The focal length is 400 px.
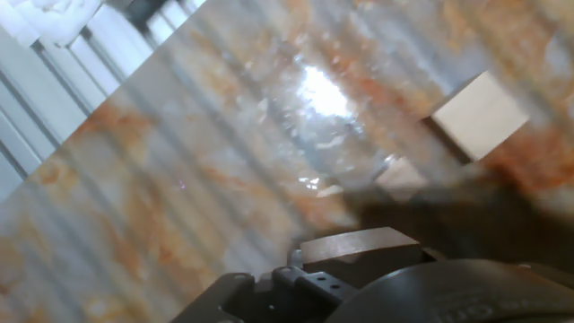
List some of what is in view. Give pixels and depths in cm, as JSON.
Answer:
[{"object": "medium cube", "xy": [478, 114], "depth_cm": 30.4}, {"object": "tiny cube", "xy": [401, 176], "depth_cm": 32.7}]

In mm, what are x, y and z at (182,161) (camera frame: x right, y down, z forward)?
(-102, -1, 375)

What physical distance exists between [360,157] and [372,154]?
0.034ft

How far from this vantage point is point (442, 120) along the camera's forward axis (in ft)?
1.004

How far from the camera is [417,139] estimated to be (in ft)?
1.164

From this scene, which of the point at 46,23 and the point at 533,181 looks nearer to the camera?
the point at 533,181

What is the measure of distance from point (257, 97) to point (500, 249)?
251 mm

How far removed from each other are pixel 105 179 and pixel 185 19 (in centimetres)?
16.7

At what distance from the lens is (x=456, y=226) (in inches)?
13.97

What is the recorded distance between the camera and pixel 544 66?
13.49 inches

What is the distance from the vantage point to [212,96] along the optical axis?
37.0 cm

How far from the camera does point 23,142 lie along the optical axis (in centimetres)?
39.0

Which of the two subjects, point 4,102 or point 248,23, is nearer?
point 248,23

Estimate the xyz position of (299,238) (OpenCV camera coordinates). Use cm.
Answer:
(0.6, 6.8, 36.8)

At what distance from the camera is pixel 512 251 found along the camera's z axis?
1.153 ft

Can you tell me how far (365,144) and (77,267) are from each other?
0.295 metres

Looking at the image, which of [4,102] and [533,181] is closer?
[533,181]

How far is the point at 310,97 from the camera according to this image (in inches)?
14.24
